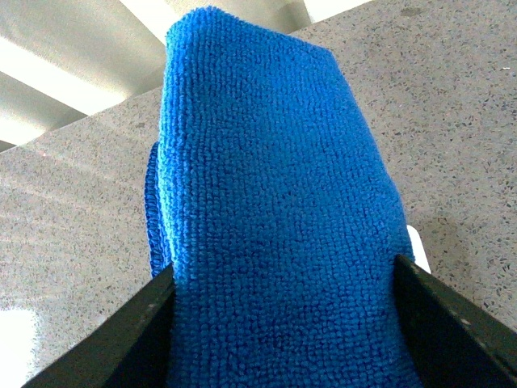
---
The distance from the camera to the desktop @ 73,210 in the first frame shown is 14 in.
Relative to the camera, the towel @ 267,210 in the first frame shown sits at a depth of 4 in.
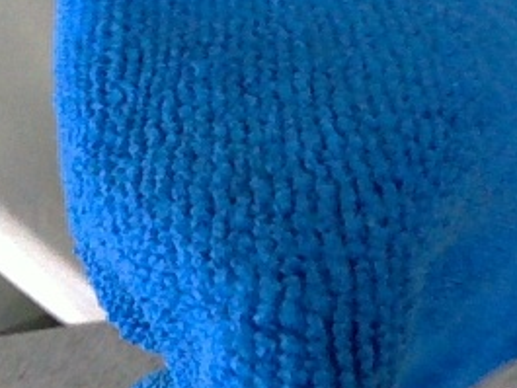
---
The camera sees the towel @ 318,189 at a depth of 3 in.
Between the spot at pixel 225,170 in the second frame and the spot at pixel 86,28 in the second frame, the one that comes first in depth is the spot at pixel 225,170 in the second frame.
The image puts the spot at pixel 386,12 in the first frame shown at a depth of 11 in.
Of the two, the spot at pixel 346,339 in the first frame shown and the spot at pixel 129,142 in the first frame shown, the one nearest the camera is the spot at pixel 346,339 in the first frame shown.
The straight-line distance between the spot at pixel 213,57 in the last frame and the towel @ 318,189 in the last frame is 1 in.
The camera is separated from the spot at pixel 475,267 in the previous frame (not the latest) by 8 in.
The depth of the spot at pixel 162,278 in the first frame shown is 3 in.
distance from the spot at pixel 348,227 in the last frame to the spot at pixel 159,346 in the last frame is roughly 1 in
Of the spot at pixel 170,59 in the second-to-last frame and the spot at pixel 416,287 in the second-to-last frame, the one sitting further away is the spot at pixel 170,59 in the second-to-last frame.
